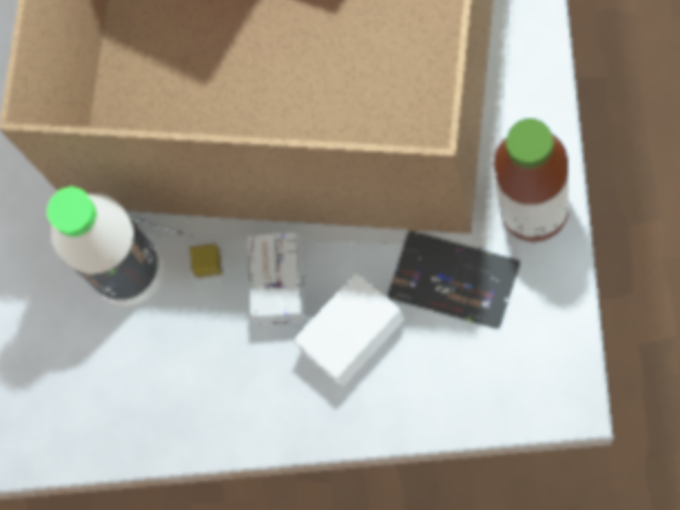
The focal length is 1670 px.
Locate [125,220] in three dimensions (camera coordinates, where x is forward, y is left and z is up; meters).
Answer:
(1.139, 0.146, 0.023)

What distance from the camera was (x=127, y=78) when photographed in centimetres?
128.0

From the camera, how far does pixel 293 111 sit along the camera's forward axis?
1254mm

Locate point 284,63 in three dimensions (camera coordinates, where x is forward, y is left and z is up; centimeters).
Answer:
(126.6, 4.2, 14.4)

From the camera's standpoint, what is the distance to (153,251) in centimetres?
121.3

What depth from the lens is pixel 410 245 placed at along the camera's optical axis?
121.5 cm

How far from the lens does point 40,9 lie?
1.154 metres

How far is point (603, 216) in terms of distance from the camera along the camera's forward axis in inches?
73.31

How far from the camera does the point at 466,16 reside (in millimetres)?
1075

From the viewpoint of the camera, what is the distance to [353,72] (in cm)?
125.6

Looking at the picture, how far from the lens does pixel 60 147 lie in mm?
1121

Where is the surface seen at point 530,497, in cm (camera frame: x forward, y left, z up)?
(178.6, -20.6, -26.2)
